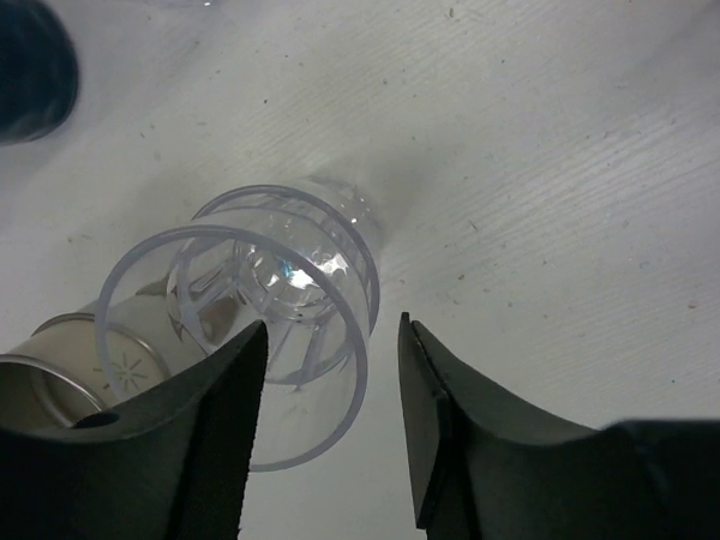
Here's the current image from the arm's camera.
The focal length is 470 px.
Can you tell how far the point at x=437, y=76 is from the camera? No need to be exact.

Approximately 0.23 metres

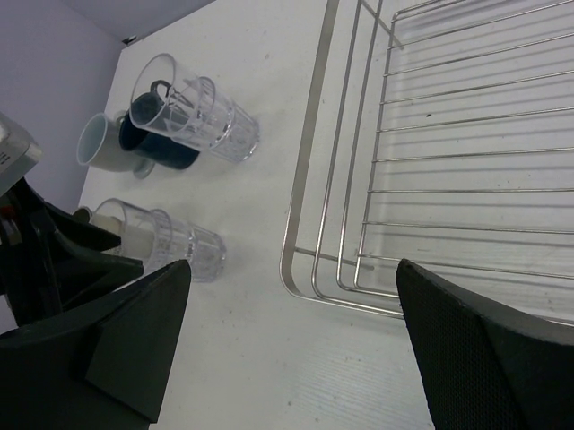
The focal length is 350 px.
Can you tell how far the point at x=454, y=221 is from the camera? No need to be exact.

Approximately 0.30 metres

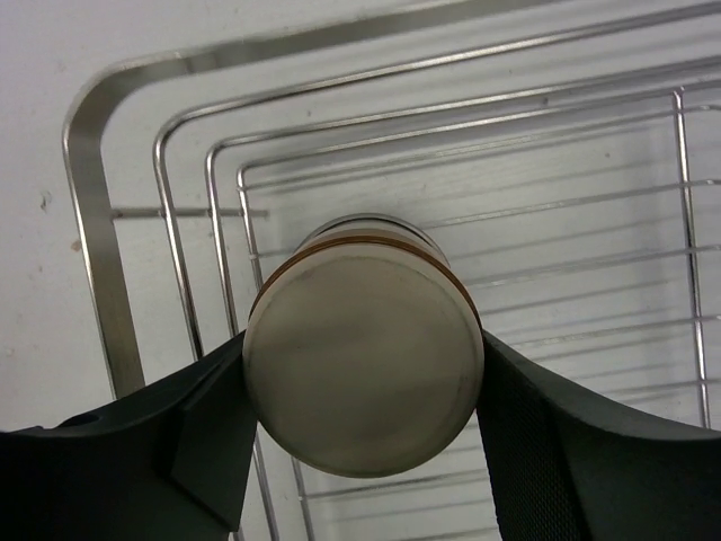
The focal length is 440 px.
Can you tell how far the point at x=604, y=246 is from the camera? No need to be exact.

Approximately 0.22 metres

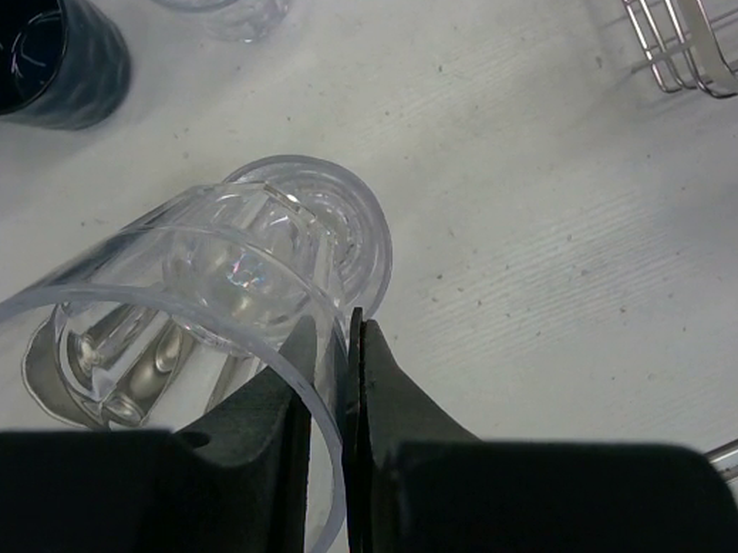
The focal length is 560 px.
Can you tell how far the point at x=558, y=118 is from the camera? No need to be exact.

Approximately 0.35 metres

